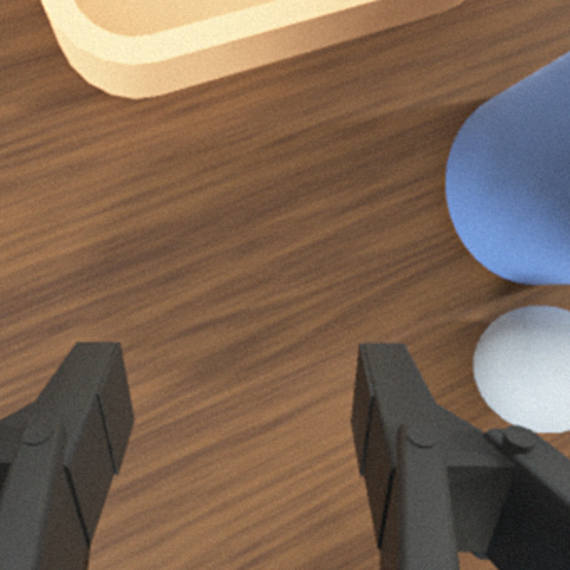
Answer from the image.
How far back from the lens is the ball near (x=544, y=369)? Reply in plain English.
The ball near (x=544, y=369) lies at roughly 16.6 cm from the camera.
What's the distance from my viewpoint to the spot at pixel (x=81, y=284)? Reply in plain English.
From where the picture was taken, the spot at pixel (x=81, y=284) is about 17.3 cm away.
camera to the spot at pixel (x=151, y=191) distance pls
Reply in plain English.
The spot at pixel (x=151, y=191) lies at roughly 17.9 cm from the camera.
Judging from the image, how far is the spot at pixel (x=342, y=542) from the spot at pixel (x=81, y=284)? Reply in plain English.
The straight-line distance between the spot at pixel (x=342, y=542) and the spot at pixel (x=81, y=284) is 12.9 cm.
